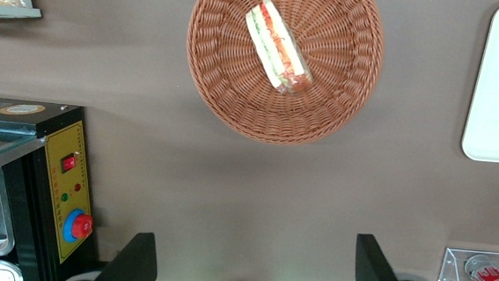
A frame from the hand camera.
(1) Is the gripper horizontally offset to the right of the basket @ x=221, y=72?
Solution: yes
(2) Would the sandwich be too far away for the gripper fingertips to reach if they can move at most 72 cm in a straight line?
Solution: no
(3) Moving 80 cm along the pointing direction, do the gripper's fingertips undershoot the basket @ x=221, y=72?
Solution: no
